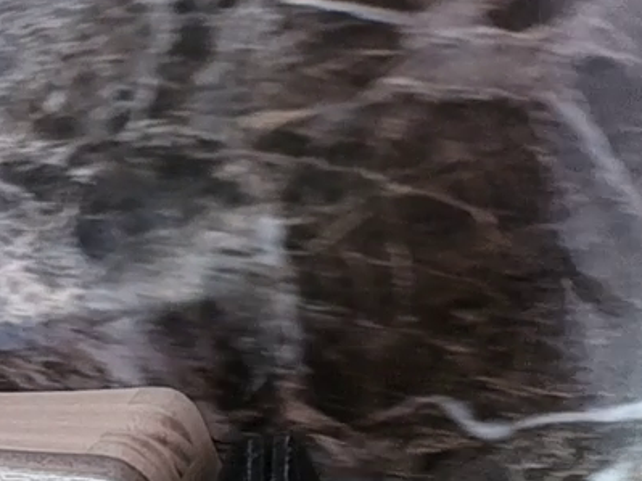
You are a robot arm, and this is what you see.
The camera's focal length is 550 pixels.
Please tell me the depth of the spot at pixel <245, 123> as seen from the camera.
80 mm
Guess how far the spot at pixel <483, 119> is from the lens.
75 mm
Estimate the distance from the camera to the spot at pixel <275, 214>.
84 mm
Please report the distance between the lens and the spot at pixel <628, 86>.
70 mm
